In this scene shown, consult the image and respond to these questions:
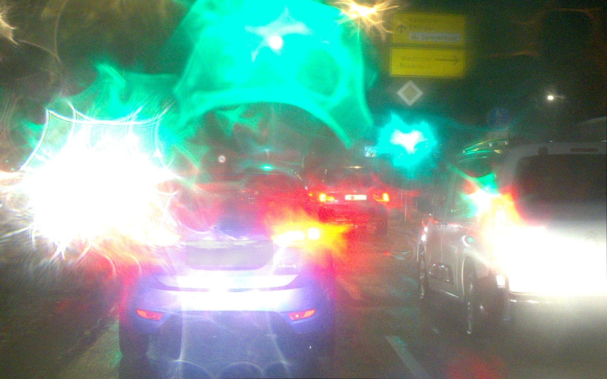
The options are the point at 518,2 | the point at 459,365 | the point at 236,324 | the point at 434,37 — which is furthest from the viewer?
the point at 434,37

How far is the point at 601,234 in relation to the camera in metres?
8.87

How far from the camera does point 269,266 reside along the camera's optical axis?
792 cm

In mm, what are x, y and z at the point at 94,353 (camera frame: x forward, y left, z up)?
(8124, 1557, -1252)

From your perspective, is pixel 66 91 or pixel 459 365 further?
pixel 66 91

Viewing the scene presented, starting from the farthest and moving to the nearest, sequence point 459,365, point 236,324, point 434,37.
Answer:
point 434,37, point 459,365, point 236,324

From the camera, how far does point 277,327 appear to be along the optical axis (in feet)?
25.8

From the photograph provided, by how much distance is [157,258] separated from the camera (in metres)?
7.96

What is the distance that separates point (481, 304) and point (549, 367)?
29.0 inches

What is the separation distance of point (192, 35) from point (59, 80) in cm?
2456

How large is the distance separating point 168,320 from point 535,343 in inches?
120

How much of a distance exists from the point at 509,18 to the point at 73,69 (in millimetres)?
22605

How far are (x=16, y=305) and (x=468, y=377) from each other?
503 centimetres

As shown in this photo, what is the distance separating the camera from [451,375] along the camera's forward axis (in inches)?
325

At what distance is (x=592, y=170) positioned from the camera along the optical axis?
8867mm

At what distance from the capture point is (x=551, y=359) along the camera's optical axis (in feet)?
29.1

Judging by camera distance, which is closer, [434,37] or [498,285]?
[498,285]

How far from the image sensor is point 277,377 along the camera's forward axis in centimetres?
794

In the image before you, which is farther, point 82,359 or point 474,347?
point 474,347

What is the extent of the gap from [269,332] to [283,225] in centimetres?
78

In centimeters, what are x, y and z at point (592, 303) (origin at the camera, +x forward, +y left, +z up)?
(881, -237, -95)

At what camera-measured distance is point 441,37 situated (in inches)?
1283

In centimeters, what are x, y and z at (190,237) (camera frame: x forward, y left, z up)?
(791, 81, -38)
